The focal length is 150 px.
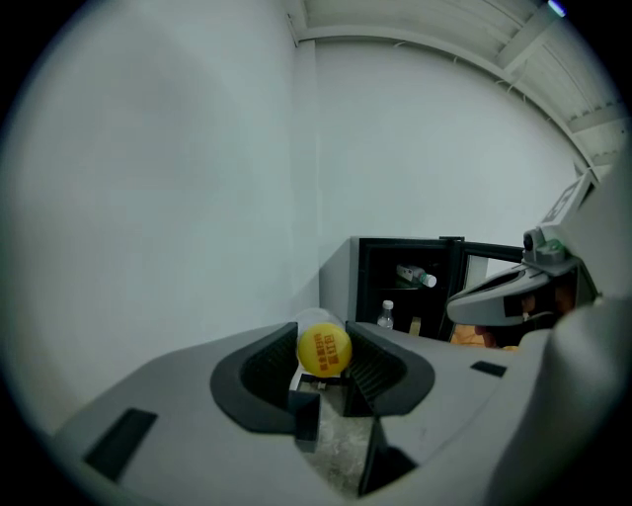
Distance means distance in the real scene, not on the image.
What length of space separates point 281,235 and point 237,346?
0.642m

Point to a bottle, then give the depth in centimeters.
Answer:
(324, 348), 8.7 centimeters

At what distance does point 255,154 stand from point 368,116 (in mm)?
782

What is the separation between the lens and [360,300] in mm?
502

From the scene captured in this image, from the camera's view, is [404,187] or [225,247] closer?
[225,247]

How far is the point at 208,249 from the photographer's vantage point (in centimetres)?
28.5

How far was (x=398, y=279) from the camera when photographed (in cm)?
52.7

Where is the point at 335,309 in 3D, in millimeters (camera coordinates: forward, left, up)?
(889, -104, -364)

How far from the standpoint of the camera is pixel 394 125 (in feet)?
2.283

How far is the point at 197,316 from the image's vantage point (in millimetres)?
241

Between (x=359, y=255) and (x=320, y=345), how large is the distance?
423 mm

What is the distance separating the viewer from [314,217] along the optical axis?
2.557 ft

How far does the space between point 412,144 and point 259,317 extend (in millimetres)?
1190

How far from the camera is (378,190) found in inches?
30.17

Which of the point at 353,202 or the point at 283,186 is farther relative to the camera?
the point at 353,202

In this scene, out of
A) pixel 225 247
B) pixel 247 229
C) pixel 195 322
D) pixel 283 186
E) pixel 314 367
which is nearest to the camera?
pixel 314 367

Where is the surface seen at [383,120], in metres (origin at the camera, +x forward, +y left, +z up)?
(0.701, -0.402, 0.811)

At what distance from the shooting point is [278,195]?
635 millimetres
